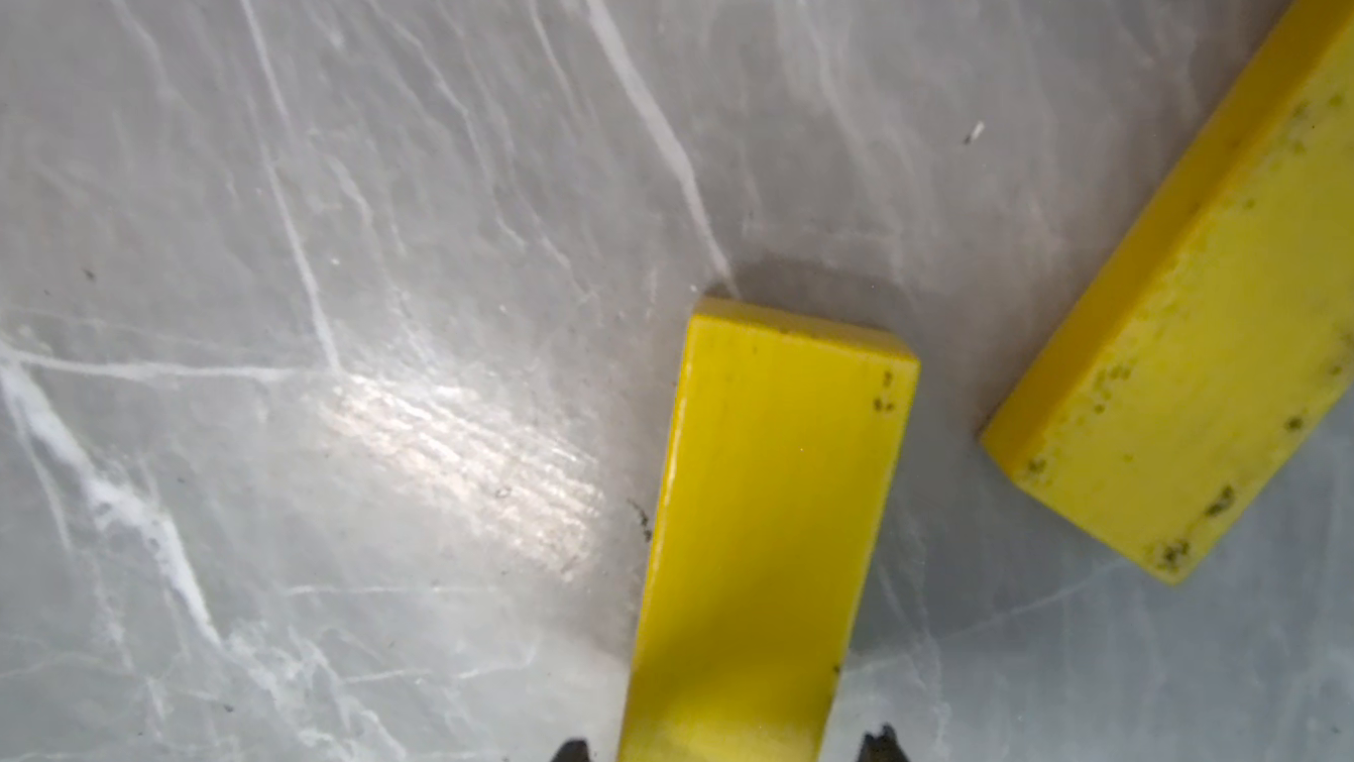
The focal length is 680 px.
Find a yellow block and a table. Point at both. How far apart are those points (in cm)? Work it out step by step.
Yellow block: pixel (768, 556), depth ≈ 9.1 cm
Table: pixel (204, 431), depth ≈ 10.4 cm
Offset in the image plane ≈ 8.7 cm
Depth offset = 10.4 - 9.1 = 1.3 cm
Straight-line distance = √(offset in the image plane² + depth offset²) = √(8.7² + 1.3²) = 8.8 cm
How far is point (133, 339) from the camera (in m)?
0.101
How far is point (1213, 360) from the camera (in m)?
0.084
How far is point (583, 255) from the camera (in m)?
0.096
